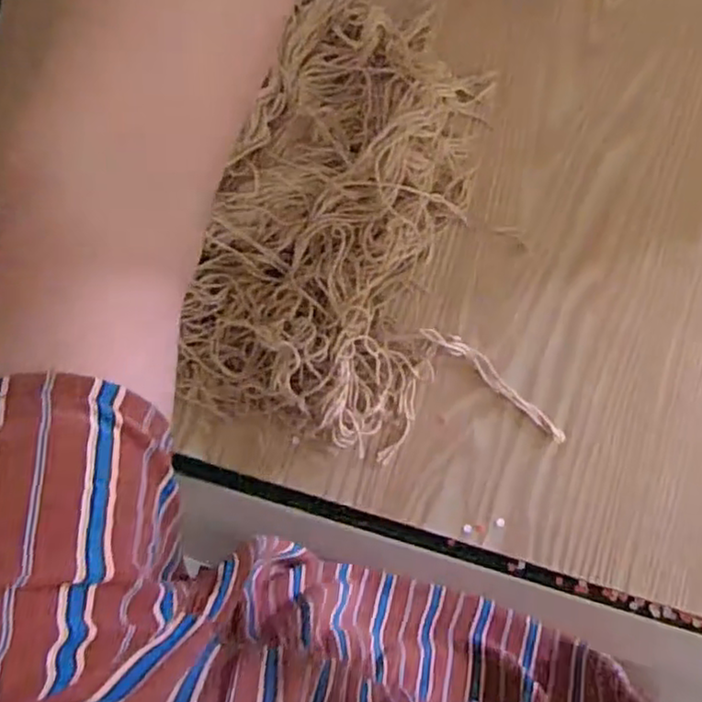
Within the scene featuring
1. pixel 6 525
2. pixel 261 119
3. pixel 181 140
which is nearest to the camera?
pixel 6 525

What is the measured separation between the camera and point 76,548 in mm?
187

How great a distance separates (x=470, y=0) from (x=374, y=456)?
0.327 meters

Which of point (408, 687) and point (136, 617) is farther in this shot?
point (408, 687)

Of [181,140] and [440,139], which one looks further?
[440,139]

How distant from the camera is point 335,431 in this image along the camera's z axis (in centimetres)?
43.5

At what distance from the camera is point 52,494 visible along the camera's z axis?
18.9 centimetres

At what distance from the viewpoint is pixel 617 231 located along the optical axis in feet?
1.519

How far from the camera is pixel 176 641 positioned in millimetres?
213

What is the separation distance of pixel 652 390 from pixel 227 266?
0.957 ft

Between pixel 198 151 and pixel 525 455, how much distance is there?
0.291 m

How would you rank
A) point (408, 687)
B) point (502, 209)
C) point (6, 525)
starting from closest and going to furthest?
point (6, 525) < point (408, 687) < point (502, 209)

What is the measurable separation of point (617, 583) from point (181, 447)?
0.299 metres

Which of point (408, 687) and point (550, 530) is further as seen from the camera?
point (550, 530)

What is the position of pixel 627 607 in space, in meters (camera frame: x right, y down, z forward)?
(0.184, 0.171, 0.456)

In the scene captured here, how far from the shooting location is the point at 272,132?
1.390 feet

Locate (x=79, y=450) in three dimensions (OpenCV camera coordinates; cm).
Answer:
(-7.8, 2.9, 19.6)

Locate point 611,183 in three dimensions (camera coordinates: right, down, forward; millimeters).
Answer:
(178, -115, 467)

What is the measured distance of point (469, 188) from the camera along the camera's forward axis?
1.526ft

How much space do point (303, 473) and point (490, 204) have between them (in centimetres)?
22.1

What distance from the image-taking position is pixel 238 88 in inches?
11.28

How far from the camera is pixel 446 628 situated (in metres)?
0.417

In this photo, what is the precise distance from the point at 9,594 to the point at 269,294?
0.944ft
